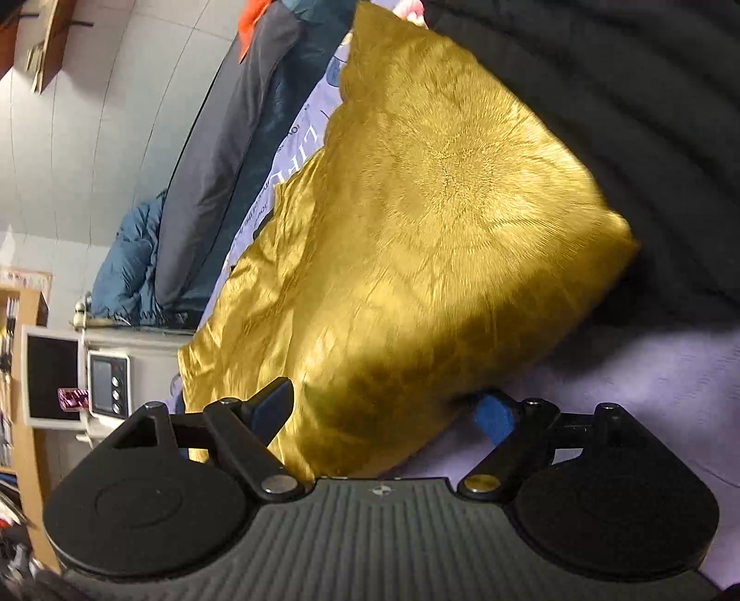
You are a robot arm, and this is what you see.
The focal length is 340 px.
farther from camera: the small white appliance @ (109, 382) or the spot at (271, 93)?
the small white appliance @ (109, 382)

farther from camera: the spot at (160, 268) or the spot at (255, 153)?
the spot at (160, 268)

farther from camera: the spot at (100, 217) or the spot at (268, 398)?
the spot at (100, 217)

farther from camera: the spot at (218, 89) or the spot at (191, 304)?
the spot at (191, 304)

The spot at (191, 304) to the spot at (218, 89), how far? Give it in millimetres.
~928 millimeters

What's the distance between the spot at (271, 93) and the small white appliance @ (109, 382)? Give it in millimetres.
~1014 millimeters

